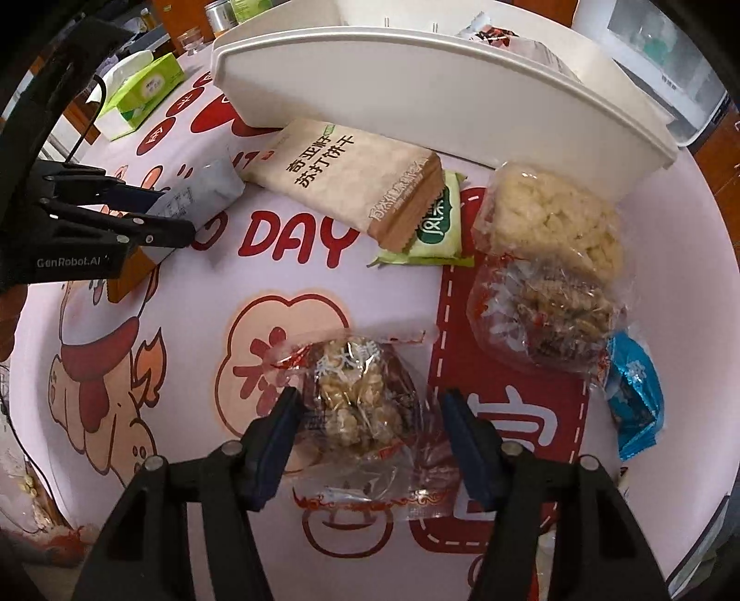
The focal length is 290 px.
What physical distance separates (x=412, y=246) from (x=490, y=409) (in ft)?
0.28

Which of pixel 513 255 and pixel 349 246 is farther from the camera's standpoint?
pixel 349 246

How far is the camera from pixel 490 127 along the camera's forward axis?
0.12m

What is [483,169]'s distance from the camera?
0.509ft

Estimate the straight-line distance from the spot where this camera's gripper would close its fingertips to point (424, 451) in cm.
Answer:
3.6

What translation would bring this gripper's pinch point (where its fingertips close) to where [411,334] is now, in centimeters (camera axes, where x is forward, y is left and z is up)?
(0.4, -1.8, 2.9)

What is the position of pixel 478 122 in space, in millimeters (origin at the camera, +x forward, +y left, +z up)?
(121, -60, 108)

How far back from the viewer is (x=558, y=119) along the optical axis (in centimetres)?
9.3

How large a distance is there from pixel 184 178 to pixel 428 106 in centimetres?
19.2

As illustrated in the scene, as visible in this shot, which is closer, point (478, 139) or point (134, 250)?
point (134, 250)

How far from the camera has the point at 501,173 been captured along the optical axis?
0.430 ft

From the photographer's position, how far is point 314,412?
0.10 meters

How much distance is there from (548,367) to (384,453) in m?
0.09

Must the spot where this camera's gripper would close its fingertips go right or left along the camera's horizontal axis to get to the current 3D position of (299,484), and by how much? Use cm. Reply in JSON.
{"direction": "left", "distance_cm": 3.6}

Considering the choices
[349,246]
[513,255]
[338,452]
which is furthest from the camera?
[349,246]

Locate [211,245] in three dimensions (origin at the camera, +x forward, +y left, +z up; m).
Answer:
(0.154, 0.101, 0.046)

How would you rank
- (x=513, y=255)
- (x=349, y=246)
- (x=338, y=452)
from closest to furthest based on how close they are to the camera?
1. (x=338, y=452)
2. (x=513, y=255)
3. (x=349, y=246)

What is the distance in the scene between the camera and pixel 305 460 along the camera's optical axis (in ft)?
0.40

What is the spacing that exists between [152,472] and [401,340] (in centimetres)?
11.7

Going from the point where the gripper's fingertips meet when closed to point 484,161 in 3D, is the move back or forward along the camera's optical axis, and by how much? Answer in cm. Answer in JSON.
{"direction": "forward", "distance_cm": 2.0}

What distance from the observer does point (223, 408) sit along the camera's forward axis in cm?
12.9

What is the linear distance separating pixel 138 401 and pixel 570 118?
298mm

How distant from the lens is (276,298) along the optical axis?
142 millimetres

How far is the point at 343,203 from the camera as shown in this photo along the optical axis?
0.415 feet

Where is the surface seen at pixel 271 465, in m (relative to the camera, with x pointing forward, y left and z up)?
(0.075, 0.031, -0.046)

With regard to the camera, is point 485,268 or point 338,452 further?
point 485,268

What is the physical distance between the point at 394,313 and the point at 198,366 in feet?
0.36
